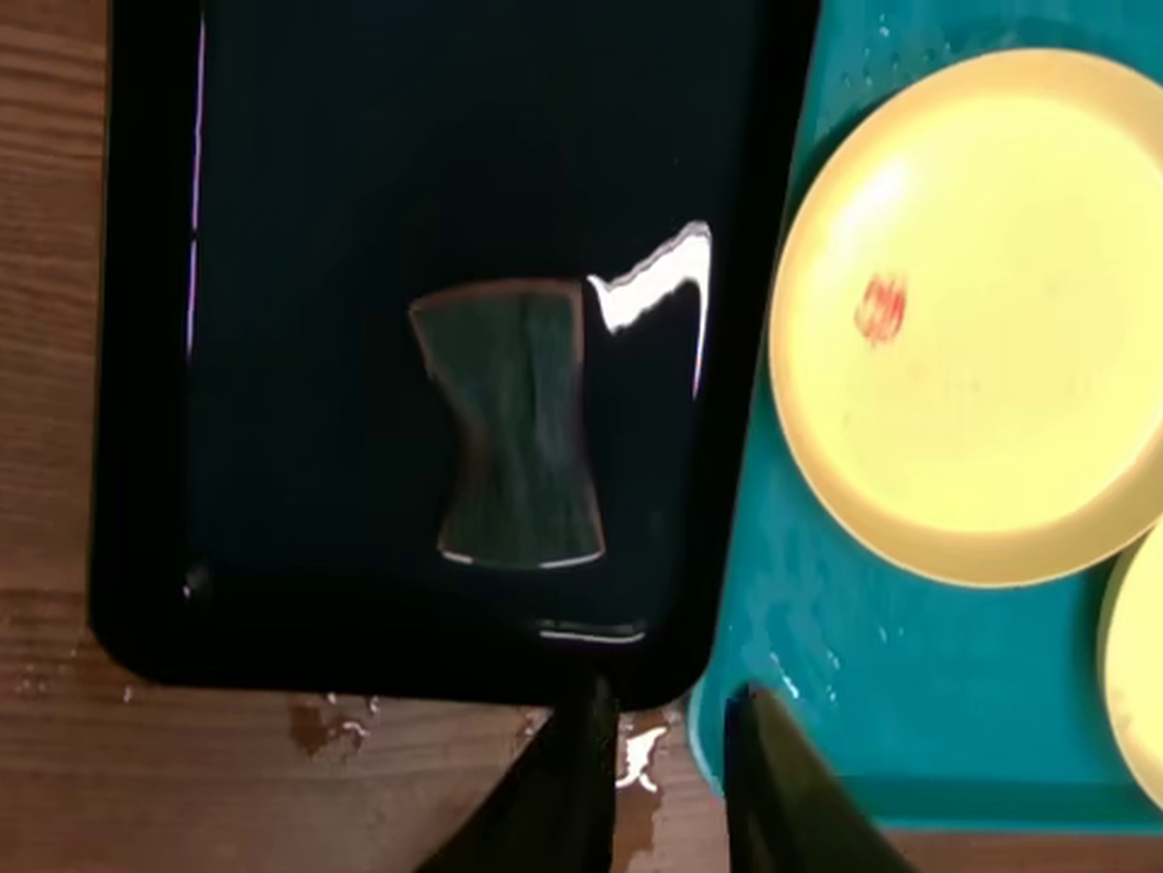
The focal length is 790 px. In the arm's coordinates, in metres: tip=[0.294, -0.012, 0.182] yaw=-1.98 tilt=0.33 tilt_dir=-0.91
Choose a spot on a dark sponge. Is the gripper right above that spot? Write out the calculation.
Dark sponge: pixel (512, 425)
Going straight down, the gripper lands at: (586, 456)
Error right in the image ≈ -0.024 m
Error up in the image ≈ 0.012 m
Image right, in the arm's axes = (cos(yaw), sin(yaw)) = (cos(-1.98), sin(-1.98)) = (-0.398, -0.917)
Image up, in the arm's axes = (-sin(yaw), cos(yaw)) = (0.917, -0.398)
Move = error right × image right + error up × image up = -0.024 × (-0.398, -0.917) + 0.012 × (0.917, -0.398) = (0.021, 0.017) m
New position = tip + move = (0.294, -0.012) + (0.021, 0.017) = (0.315, 0.005) m
Length of the move = √(0.021² + 0.017²) = 0.027 m
Lined up (within 0.02 m)? 0.027 ≥ 0.02, so no
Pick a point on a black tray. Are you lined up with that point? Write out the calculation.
Black tray: pixel (284, 197)
Going straight down, the gripper lands at: (586, 456)
Error right in the image ≈ -0.094 m
Error up in the image ≈ 0.083 m
Image right, in the arm's axes = (cos(yaw), sin(yaw)) = (cos(-1.98), sin(-1.98)) = (-0.398, -0.917)
Image up, in the arm's axes = (-sin(yaw), cos(yaw)) = (0.917, -0.398)
Move = error right × image right + error up × image up = -0.094 × (-0.398, -0.917) + 0.083 × (0.917, -0.398) = (0.114, 0.053) m
New position = tip + move = (0.294, -0.012) + (0.114, 0.053) = (0.408, 0.041) m
Length of the move = √(0.114² + 0.053²) = 0.126 m
Lined up (within 0.02 m)? 0.126 ≥ 0.02, so no
